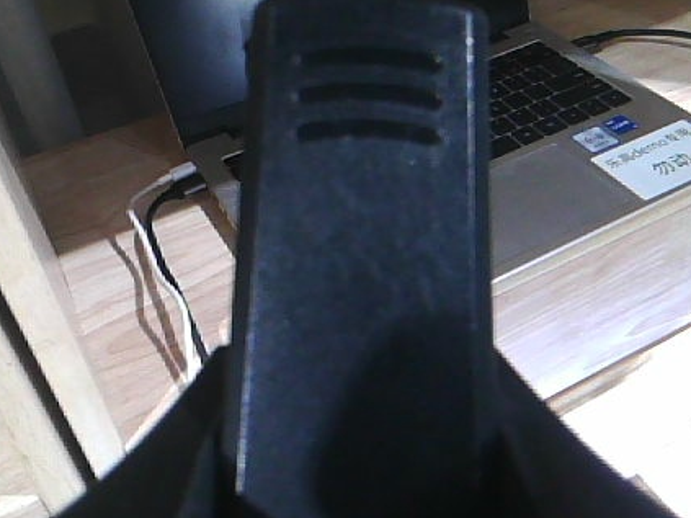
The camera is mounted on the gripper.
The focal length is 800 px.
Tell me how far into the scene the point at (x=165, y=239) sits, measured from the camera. 53 centimetres
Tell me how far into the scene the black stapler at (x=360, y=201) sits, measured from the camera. 10 centimetres
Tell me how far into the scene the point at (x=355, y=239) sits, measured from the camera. 10 centimetres
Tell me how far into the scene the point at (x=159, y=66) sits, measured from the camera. 56 centimetres
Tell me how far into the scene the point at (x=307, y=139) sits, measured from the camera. 10 centimetres
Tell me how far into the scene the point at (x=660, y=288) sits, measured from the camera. 56 centimetres
